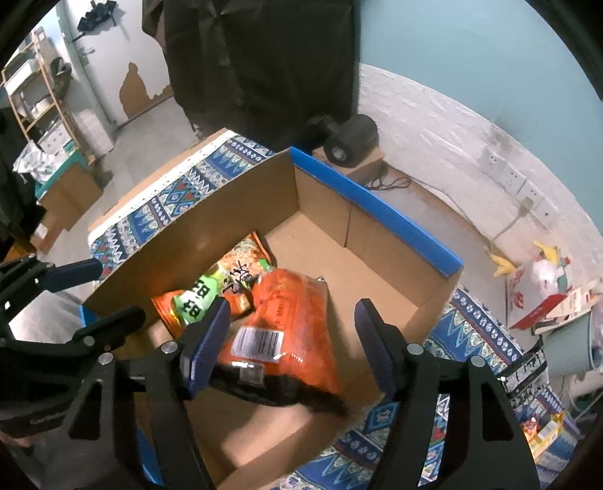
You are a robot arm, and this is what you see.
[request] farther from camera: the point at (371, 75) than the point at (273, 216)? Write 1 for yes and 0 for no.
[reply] 1
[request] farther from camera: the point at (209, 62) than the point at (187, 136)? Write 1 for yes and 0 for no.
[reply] 0
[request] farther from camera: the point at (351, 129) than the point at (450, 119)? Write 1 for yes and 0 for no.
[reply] 1
